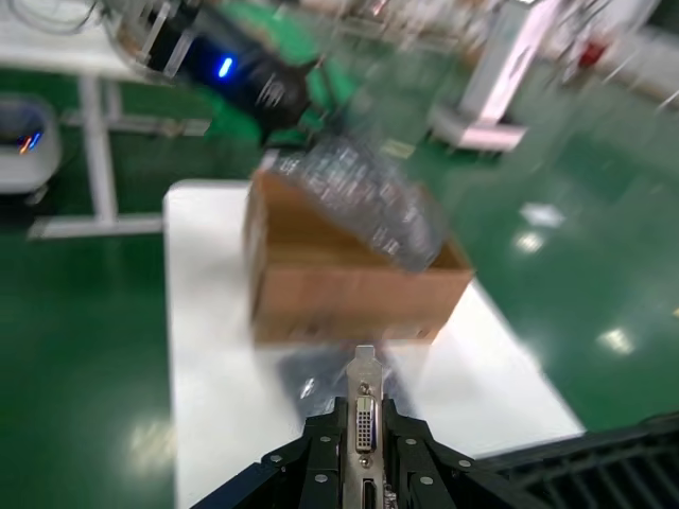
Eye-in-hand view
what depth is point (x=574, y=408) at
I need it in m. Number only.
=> 1.6
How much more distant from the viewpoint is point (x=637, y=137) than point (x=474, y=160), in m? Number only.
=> 1.5
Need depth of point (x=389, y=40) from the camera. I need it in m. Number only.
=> 5.4
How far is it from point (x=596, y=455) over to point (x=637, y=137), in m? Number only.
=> 5.6
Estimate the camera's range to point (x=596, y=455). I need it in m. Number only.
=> 0.5
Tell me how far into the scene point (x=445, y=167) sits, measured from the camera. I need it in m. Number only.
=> 3.1
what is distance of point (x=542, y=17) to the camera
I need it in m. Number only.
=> 2.8
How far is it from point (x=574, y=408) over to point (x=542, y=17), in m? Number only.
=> 2.6
